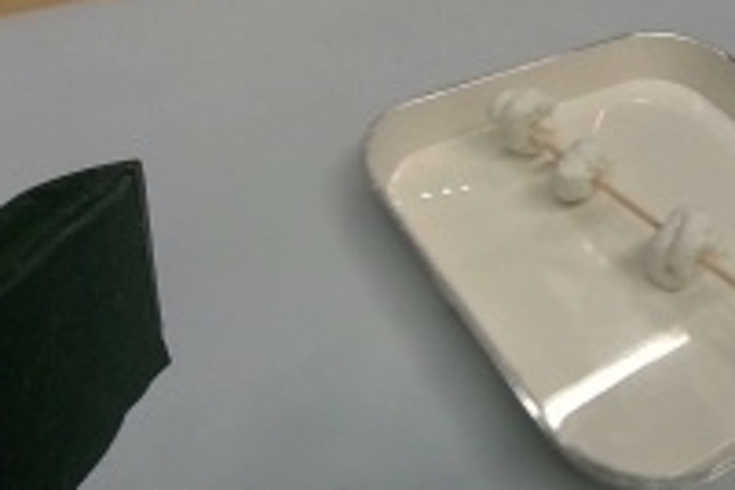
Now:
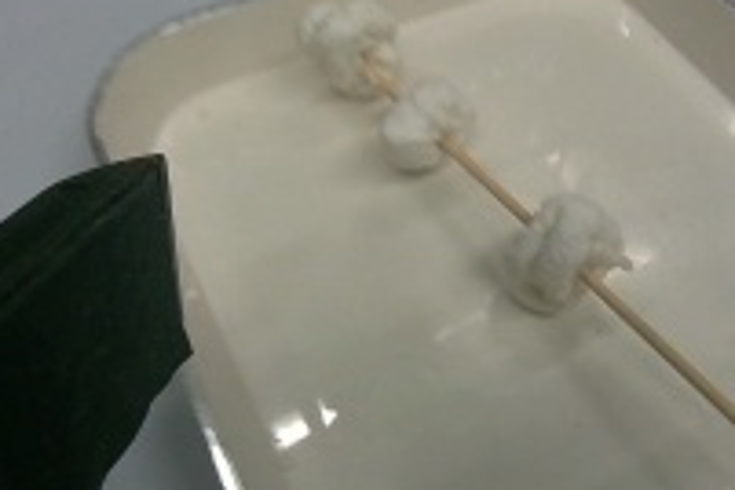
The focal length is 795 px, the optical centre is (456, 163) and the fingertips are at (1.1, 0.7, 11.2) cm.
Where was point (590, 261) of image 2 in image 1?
[706, 250]
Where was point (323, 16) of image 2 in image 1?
[509, 98]
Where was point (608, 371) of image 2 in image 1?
[722, 324]
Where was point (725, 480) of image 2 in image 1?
out of view
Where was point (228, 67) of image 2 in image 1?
[432, 135]
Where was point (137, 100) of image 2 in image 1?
[382, 155]
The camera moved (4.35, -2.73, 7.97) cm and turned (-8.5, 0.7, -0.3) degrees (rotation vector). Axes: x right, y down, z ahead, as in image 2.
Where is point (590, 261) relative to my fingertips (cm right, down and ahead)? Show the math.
Same point in image 1: (706, 250)
Lens distortion: small
Without the rotation = (706, 250) rotated by (8.5, -0.7, 0.3) degrees = (694, 133)
Disparity in y = 133 - 261 = -128 px
Pixels from centre = 133 - 163 = -30 px
Depth = (focal length * move down - pixels from centre * move ahead) / disparity = (795 * (-2.73) - (-30) * 7.97) / (-128) = (-2170.35 - (-239.1)) / (-128) = -1931.25 / (-128) = 15.1 cm
Right of the camera = (x - centre x) * depth / focal length = (590 - 456) * 15.1 / 795 = 2.5 cm
Down from the camera = (y - centre y) * depth / focal length = (261 - 163) * 15.1 / 795 = 1.9 cm
From the fingertips = (right, down, depth) - fingertips = (2.5, 1.9, 15.1) - (1.1, 0.7, 11.2) = (1.4, 1.2, 3.9) cm
Is that point where the fingertips would close? no
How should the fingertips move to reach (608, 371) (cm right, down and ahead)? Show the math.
Same point in image 1: (722, 324)
Lens distortion: small
Without the rotation = (722, 324) rotated by (8.5, -0.7, 0.3) degrees = (706, 205)
Disparity in y = 205 - 371 = -166 px
Pixels from centre = 205 - 163 = 42 px
Depth = (focal length * move down - pixels from centre * move ahead) / disparity = (795 * (-2.73) - 42 * 7.97) / (-166) = (-2170.35 - 334.74) / (-166) = -2505.09 / (-166) = 15.1 cm
Right of the camera = (x - centre x) * depth / focal length = (608 - 456) * 15.1 / 795 = 2.9 cm
Down from the camera = (y - centre y) * depth / focal length = (371 - 163) * 15.1 / 795 = 4.0 cm
From the fingertips = (right, down, depth) - fingertips = (2.9, 4.0, 15.1) - (1.1, 0.7, 11.2) = (1.8, 3.3, 3.9) cm
Is that point where the fingertips would close? no
